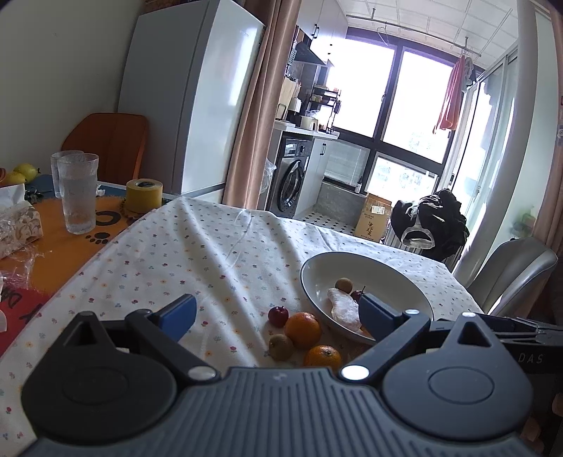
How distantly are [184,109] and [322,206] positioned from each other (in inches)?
89.20

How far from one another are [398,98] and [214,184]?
2.281 m

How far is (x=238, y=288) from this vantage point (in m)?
0.332

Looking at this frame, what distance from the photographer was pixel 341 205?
9.387ft

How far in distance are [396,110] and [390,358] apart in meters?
2.943

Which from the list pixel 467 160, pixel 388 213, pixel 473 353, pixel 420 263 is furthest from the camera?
pixel 388 213

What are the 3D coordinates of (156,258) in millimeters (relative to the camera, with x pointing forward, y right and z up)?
(350, -178, -34)

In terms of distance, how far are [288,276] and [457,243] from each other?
43.51 inches

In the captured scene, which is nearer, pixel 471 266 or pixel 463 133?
pixel 471 266

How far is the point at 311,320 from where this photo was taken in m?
0.266

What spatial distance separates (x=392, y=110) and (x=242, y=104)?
2.009 m

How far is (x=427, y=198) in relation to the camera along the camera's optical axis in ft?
4.105

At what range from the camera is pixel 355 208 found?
277.8 centimetres

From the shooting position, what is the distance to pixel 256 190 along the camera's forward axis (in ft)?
4.683

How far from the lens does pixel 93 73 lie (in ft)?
2.614

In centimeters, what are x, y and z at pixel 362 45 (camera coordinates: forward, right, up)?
(225.9, 95.0, 213.0)

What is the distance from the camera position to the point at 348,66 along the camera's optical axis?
243.3 centimetres

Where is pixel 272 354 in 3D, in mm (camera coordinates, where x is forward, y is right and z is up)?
(247, -6, -122)

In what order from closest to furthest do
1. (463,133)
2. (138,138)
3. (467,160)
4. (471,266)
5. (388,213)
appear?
(138,138)
(471,266)
(467,160)
(463,133)
(388,213)

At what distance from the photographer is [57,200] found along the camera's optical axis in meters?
0.419

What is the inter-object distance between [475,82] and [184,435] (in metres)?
2.649

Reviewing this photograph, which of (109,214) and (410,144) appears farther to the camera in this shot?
(410,144)

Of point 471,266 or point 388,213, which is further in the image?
point 388,213
